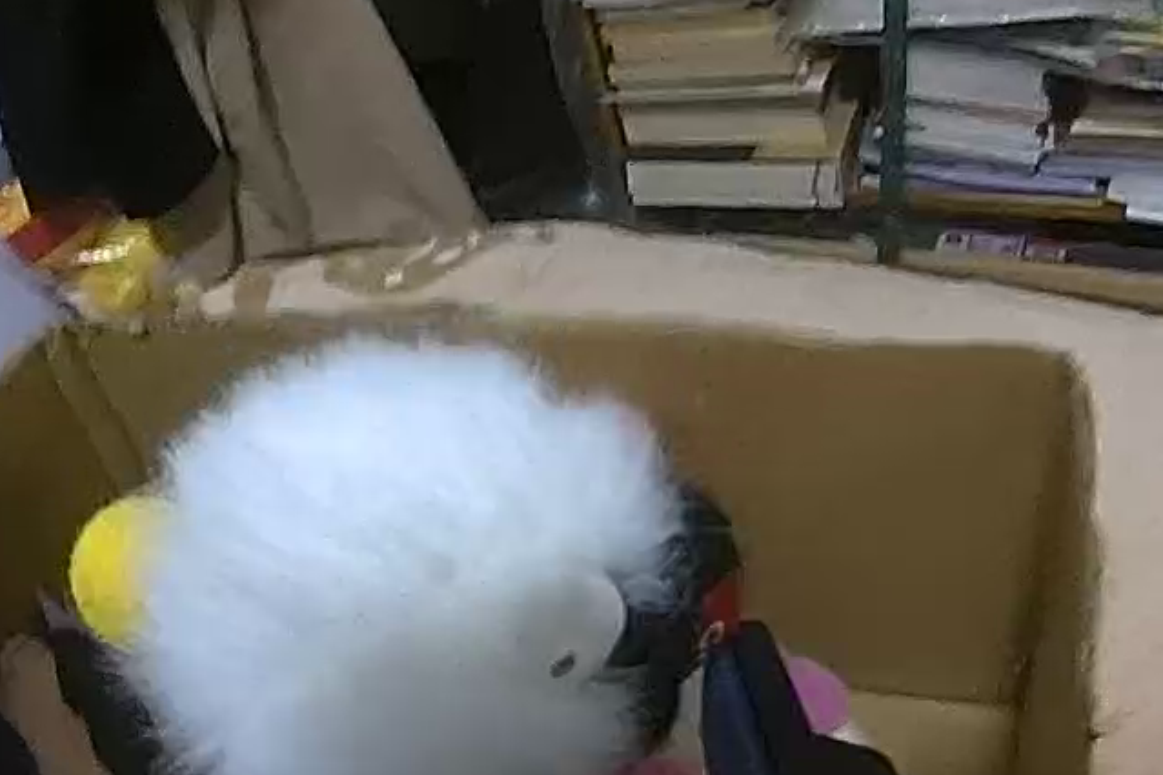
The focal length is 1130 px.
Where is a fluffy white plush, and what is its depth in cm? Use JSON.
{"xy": [401, 566], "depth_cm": 8.3}
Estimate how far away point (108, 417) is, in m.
0.290
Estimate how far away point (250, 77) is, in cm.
100.8
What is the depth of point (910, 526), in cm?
21.7
